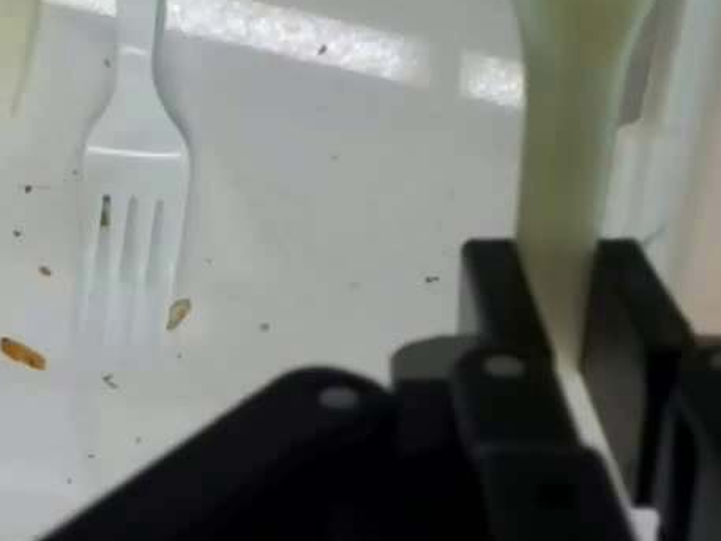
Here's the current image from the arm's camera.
Q1. distance camera the white plastic fork located at (136, 160)
I need it in centimetres.
A1. 28.8 cm

Q2. Tell me the distance from the camera to the white bench located at (311, 177). I need it in centimetres.
A2. 29.1 cm

Q3. In the actual world, the white plastic fork located at (136, 160) is how far from the white bench located at (311, 177) (centimetres)?
A3. 4.4 cm

Q4. Tell which is farther away: the spot at pixel (488, 500) or the spot at pixel (210, 332).
A4. The spot at pixel (210, 332)

Q5. Tell me how far into the scene the spot at pixel (706, 126) sits, measured from the camera. I need it in centimetres.
A5. 28.3 cm

Q6. Find out if the spot at pixel (335, 18) is farther than 10 cm from the camera
Return a boolean.
A6. True

Q7. Please estimate how far the spot at pixel (488, 500) lies from the spot at pixel (701, 142). I need it in centimetres.
A7. 20.7 cm

Q8. Along the viewing direction, how far away is the spot at pixel (235, 451) (centimetres)?
A8. 11.1 cm

